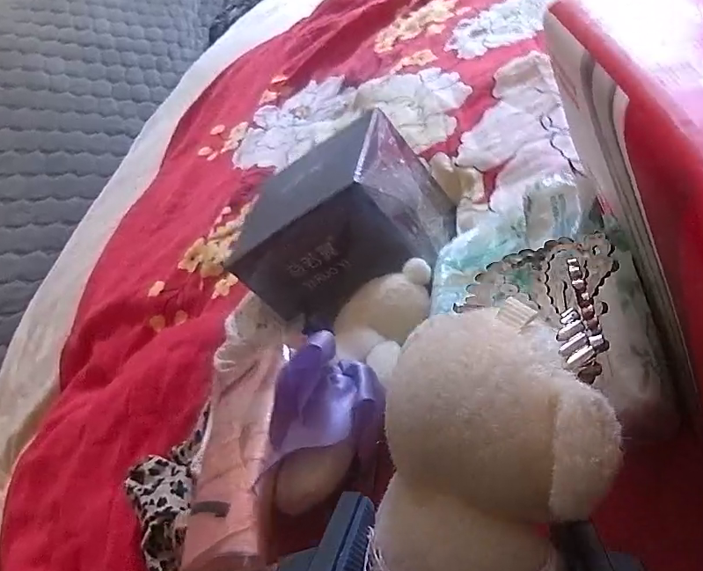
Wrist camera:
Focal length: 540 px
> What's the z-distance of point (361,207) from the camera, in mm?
208 millimetres
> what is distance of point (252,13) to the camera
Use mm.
1143 millimetres
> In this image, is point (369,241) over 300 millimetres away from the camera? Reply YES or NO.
NO
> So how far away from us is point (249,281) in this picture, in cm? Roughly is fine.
24 centimetres
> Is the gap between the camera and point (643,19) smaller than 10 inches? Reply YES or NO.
YES
